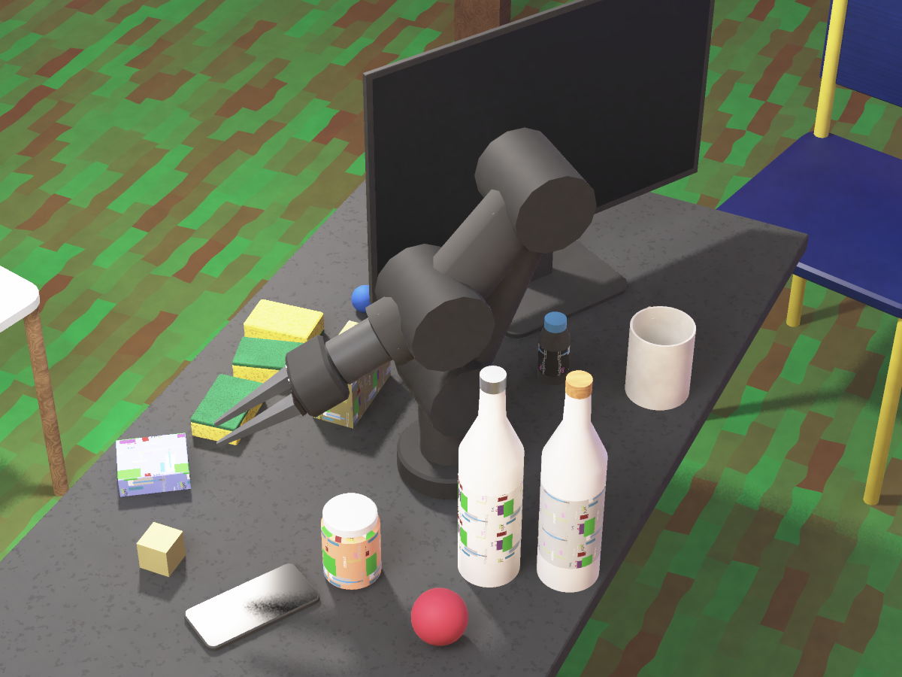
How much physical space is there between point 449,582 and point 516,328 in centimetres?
49.3

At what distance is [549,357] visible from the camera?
98.62 inches

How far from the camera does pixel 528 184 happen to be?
83.73 inches

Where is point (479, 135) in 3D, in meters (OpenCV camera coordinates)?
(0.038, -0.270, 2.467)

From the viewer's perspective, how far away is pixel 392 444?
2.44 m

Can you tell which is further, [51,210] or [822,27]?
[822,27]

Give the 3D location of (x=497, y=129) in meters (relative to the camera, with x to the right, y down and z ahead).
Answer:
(0.062, -0.279, 2.480)

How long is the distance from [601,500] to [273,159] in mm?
2334

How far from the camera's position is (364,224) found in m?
2.83

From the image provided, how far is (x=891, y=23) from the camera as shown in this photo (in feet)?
11.00

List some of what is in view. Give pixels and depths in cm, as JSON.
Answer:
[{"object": "bottle", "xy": [572, 495], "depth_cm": 213.1}, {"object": "phone", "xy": [251, 607], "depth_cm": 219.8}]

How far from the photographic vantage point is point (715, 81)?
4622 mm

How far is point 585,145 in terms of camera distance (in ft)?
8.53

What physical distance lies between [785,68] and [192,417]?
2.65 m

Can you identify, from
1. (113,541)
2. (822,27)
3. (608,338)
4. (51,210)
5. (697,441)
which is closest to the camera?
(113,541)

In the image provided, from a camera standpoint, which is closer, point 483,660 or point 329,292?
point 483,660

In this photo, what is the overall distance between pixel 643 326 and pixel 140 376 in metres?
1.50

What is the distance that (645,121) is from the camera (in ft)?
8.69
